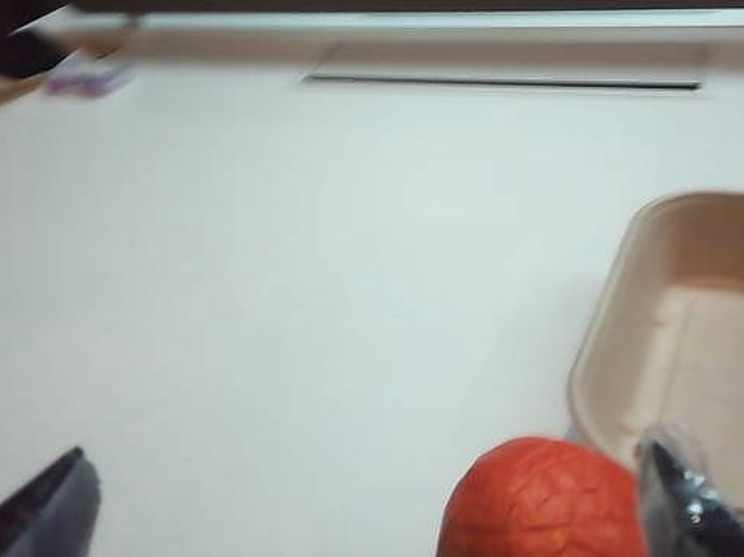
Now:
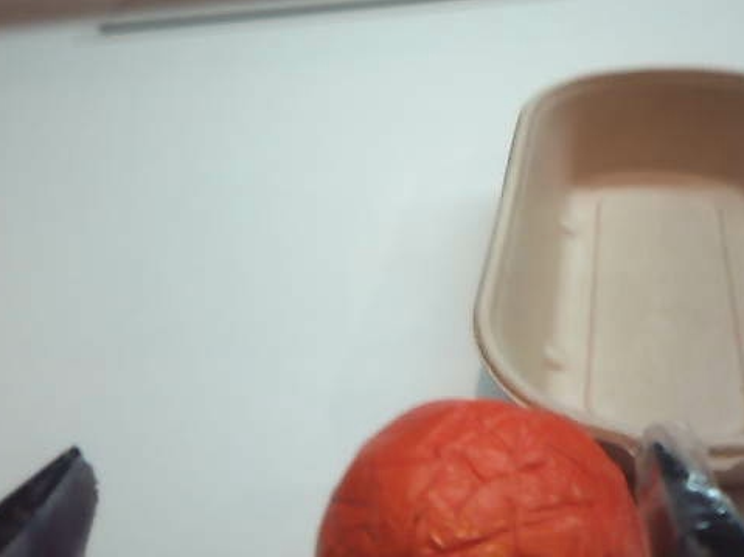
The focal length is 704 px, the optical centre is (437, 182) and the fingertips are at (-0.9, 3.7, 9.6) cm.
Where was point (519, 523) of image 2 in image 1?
[576, 523]
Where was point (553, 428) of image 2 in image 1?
[609, 469]
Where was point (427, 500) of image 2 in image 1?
[520, 497]
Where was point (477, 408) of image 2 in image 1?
[559, 446]
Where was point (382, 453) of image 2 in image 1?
[493, 464]
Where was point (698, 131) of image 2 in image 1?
out of view
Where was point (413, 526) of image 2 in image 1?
[509, 511]
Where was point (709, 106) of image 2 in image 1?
out of view
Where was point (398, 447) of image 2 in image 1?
[503, 462]
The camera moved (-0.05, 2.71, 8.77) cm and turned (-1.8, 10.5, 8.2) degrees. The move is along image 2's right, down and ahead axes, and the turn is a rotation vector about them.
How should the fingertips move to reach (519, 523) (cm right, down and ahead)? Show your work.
In image 1: (576, 523)
Lens distortion: small
Without the rotation = (576, 523) rotated by (1.8, -10.5, -8.2) degrees = (488, 475)
Disparity in y = 475 − 523 = -48 px
Pixels from centre = 475 − 182 = 293 px
Depth = (focal length × move down − pixels from centre × move ahead) ÷ disparity = (704 × 2.71 − 293 × 8.77) ÷ (-48) = (1907.84 − 2569.61) ÷ (-48) = -661.77 ÷ (-48) = 13.8 cm
Right of the camera = (x − centre x) × depth ÷ focal length = (519 − 437) × 13.8 ÷ 704 = 1.6 cm
Down from the camera = (y − centre y) × depth ÷ focal length = (523 − 182) × 13.8 ÷ 704 = 6.7 cm
From the fingertips = (right, down, depth) − fingertips = (1.6, 6.7, 13.8) − (-0.9, 3.7, 9.6) = (2.5, 3.0, 4.2) cm
Between the fingers? no
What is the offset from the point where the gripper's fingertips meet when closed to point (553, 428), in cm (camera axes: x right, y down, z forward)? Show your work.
In image 1: (609, 469)
Lens distortion: too large to triangulate
Depth ≈ 15.5 cm
Right of the camera = (x − centre x) × depth ÷ focal length = (553 − 437) × 15.5 ÷ 704 = 2.6 cm
Down from the camera = (y − centre y) × depth ÷ focal length = (428 − 182) × 15.5 ÷ 704 = 5.4 cm
From the fingertips = (right, down, depth) − fingertips = (2.6, 5.4, 15.5) − (-0.9, 3.7, 9.6) = (3.5, 1.7, 5.9) cm
Between the fingers? no
